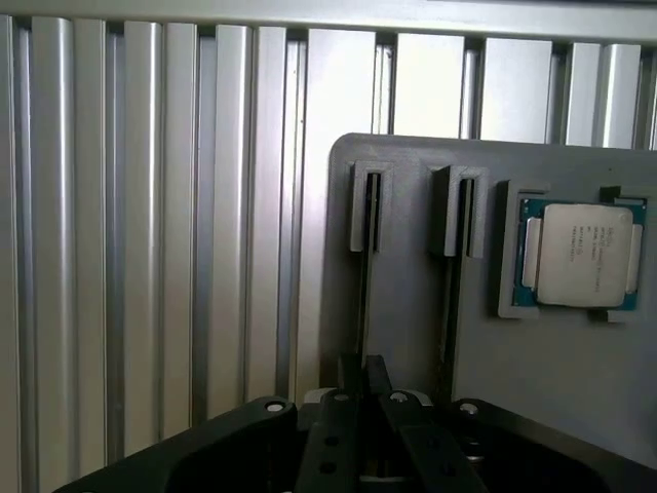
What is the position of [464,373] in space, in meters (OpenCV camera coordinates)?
(0.063, 0.056, 0.184)

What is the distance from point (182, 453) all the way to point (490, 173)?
0.522 feet

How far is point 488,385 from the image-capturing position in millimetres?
184

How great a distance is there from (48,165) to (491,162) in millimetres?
198

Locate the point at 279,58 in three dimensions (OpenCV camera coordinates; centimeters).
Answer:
(-2.1, -8.6, 17.9)

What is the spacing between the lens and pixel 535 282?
170 millimetres

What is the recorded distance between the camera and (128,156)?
180mm

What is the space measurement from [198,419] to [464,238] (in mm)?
146

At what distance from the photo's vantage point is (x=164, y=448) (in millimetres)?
83

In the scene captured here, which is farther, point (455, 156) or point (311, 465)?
point (455, 156)

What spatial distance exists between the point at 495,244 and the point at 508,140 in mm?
48

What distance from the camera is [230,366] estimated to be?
0.187 m

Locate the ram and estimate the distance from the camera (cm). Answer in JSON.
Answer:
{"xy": [364, 298], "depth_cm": 17.4}

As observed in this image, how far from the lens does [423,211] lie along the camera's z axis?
179mm

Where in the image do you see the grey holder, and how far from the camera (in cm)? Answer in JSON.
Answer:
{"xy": [411, 309], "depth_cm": 18.2}

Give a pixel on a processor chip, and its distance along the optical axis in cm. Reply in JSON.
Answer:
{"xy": [580, 253], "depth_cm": 16.7}

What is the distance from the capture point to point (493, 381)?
184mm

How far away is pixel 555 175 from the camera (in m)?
0.178

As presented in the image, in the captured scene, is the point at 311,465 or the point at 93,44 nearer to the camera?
the point at 311,465
